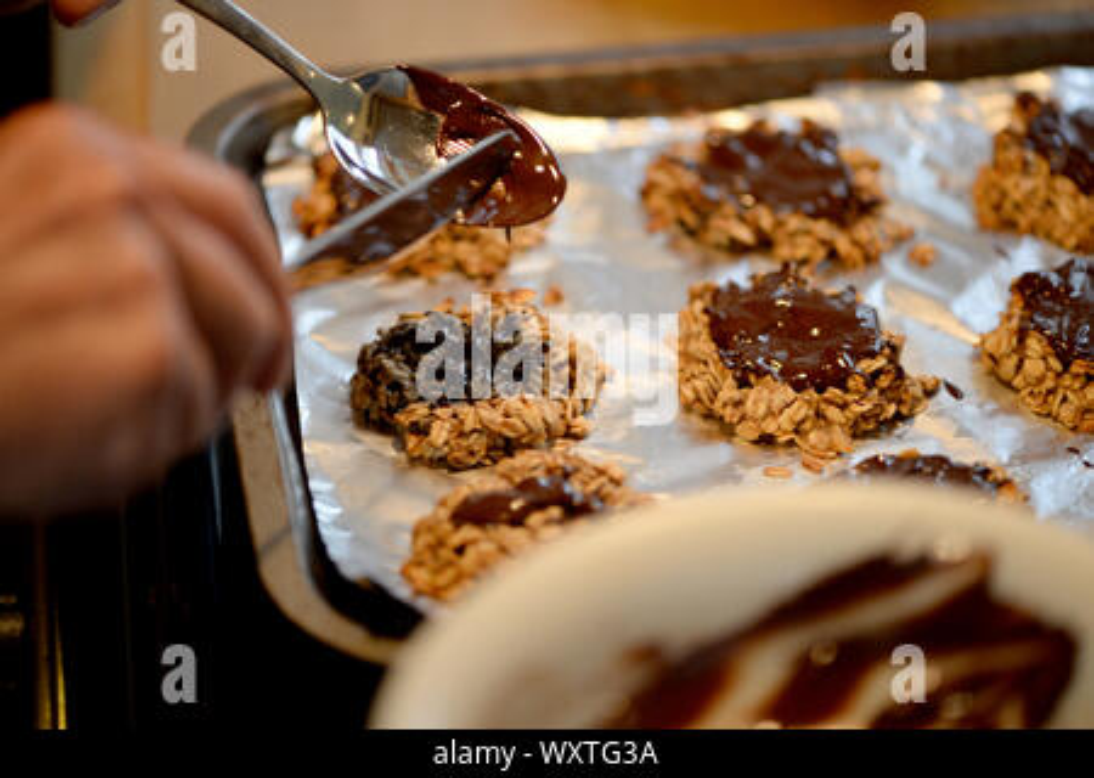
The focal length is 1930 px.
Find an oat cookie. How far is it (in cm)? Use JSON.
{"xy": [774, 198], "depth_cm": 51.7}
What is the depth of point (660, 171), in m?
0.526
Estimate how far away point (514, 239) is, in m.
0.507
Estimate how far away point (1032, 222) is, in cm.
51.4
